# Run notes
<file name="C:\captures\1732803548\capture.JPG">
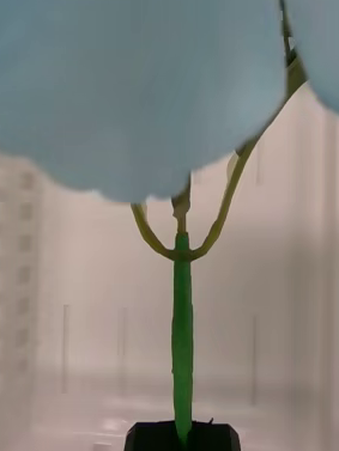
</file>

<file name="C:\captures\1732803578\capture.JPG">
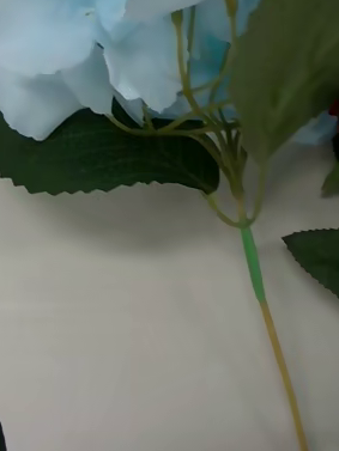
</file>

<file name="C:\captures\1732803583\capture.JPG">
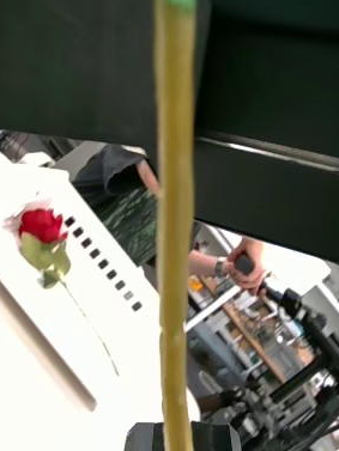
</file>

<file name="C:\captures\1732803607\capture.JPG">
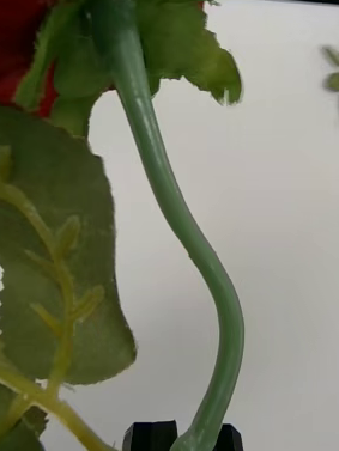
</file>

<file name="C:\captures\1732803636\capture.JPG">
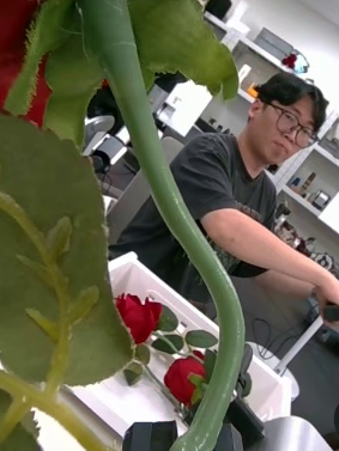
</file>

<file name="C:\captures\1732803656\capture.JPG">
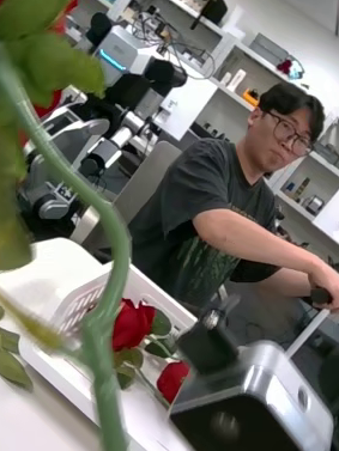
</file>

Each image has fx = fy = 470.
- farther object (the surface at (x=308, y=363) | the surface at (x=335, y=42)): the surface at (x=335, y=42)
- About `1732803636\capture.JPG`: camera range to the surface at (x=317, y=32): 213.8 inches
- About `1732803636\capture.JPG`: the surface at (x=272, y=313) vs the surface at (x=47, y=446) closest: the surface at (x=47, y=446)
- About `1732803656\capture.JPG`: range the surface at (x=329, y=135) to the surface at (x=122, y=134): 152.8 inches
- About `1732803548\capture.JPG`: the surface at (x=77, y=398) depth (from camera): 15.8 inches
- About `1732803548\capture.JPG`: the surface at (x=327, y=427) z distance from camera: 14.2 inches
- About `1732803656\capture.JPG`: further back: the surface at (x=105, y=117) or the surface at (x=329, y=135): the surface at (x=329, y=135)
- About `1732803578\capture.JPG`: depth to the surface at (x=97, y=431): 8.0 inches
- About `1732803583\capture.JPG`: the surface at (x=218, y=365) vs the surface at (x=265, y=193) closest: the surface at (x=265, y=193)
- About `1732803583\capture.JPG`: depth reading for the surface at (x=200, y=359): 177.1 inches
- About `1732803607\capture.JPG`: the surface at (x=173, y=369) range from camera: 18.5 inches
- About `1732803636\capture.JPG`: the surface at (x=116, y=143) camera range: 81.0 inches
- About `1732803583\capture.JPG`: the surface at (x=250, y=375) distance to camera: 196.8 inches
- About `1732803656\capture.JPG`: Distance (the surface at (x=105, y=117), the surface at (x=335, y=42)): 168.7 inches
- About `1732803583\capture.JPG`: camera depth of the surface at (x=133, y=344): 34.0 inches
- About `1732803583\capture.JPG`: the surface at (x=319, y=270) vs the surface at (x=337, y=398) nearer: the surface at (x=337, y=398)
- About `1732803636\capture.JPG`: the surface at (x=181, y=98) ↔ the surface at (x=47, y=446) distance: 102.2 inches
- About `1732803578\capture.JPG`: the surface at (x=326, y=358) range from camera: 8.3 inches
